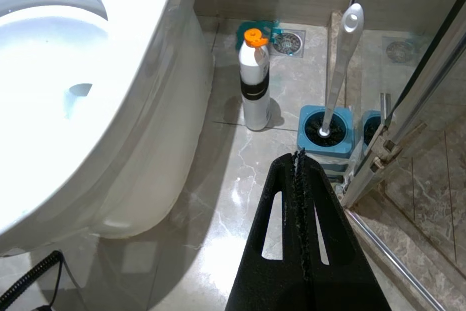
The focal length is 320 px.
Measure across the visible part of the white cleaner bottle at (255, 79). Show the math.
Real size ≈ 5.9 cm
Endpoints: (241, 79), (269, 79)
Apparent size = 269 - 241 = 28 px
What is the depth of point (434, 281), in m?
0.609
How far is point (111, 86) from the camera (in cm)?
37.5
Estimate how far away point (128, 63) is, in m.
0.387
